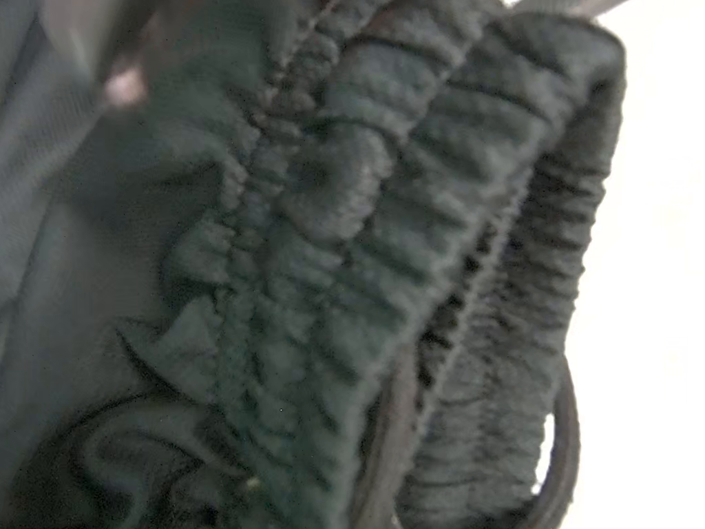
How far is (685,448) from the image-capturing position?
136 millimetres

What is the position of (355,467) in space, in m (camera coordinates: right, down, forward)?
(0.000, 0.027, 0.068)

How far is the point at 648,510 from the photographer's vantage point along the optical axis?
13.1cm

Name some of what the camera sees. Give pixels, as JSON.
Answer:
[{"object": "gathered elastic waistband", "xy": [368, 232]}]

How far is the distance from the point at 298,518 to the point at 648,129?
0.167m

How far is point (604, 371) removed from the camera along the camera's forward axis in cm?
14.2

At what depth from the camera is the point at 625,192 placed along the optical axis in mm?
160

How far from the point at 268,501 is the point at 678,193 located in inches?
6.17

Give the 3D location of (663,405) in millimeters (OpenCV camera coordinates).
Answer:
(86, 36, 139)

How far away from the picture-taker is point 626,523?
13.0cm

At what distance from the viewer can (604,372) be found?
142mm

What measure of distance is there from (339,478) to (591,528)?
95 millimetres

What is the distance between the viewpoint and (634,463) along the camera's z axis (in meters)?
0.134

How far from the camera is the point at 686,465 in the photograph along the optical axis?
0.441 ft
